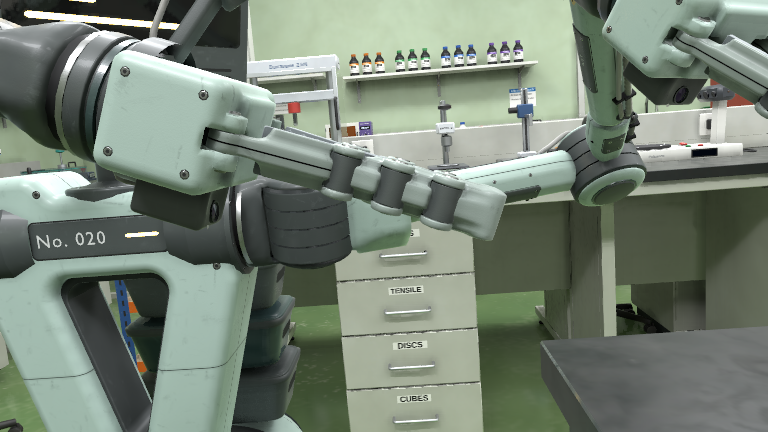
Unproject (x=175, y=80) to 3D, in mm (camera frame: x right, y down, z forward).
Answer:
(-85, -56, 240)

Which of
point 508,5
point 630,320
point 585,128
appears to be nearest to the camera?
point 585,128

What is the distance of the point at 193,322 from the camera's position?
2.037 feet

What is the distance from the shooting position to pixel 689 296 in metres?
2.623

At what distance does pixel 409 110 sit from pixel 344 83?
0.572 m

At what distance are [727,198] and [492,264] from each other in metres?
0.891

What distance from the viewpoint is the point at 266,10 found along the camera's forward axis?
470.5cm

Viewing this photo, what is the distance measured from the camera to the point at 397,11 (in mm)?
4676

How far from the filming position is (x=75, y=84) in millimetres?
254

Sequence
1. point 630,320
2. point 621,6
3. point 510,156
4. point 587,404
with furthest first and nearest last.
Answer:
point 630,320
point 510,156
point 587,404
point 621,6

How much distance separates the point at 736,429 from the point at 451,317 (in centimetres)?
155.5

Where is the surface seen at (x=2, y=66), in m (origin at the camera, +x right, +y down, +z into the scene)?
(-0.166, -0.065, 0.255)

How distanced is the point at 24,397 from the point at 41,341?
252.7 centimetres

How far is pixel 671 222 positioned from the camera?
2384mm

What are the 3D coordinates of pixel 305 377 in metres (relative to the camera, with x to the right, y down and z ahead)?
(-0.357, 0.734, 2.666)

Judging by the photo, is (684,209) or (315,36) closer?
(684,209)

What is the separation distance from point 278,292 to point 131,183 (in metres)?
0.665

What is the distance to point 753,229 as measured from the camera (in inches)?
77.78

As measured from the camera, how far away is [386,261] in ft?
6.033

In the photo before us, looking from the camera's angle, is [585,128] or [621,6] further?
[585,128]

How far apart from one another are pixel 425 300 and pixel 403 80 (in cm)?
320.4

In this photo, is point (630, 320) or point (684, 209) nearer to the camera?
point (684, 209)

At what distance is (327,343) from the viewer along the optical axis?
308.1 cm
